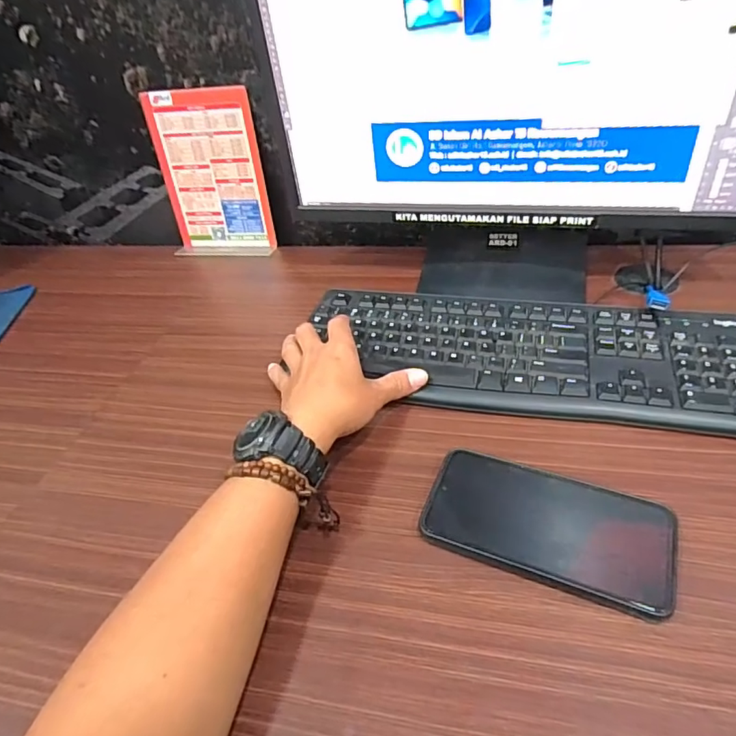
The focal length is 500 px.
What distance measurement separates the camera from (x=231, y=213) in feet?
2.385

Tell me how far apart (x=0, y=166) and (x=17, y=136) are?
78mm

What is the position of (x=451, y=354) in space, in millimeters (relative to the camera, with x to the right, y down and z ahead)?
(80, -13, 477)

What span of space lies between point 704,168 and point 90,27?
0.721 m

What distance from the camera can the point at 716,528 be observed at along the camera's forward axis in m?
0.332

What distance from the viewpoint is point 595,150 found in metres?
0.475

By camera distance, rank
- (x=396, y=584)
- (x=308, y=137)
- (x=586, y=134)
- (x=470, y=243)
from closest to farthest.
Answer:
(x=396, y=584)
(x=586, y=134)
(x=308, y=137)
(x=470, y=243)

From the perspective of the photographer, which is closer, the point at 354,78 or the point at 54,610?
the point at 54,610

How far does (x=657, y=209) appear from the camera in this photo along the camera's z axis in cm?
49.2

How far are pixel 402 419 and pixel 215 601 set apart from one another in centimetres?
21.9

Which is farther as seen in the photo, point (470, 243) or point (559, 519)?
point (470, 243)

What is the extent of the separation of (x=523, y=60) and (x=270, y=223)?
406 mm

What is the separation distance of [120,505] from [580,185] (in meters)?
0.524

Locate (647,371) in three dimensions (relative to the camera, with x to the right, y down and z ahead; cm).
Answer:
(24.3, 0.3, 42.8)

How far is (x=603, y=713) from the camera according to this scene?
275 millimetres

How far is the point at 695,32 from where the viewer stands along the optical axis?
15.63 inches

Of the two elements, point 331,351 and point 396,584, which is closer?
point 396,584

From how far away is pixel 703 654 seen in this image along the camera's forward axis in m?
0.287

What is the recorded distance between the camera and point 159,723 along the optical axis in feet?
0.812

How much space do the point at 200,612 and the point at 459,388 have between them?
0.267 metres

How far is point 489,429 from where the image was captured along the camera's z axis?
0.429 m

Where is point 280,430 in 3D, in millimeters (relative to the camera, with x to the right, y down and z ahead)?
(-58, 41, 344)

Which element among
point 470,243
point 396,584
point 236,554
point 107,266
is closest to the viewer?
point 236,554
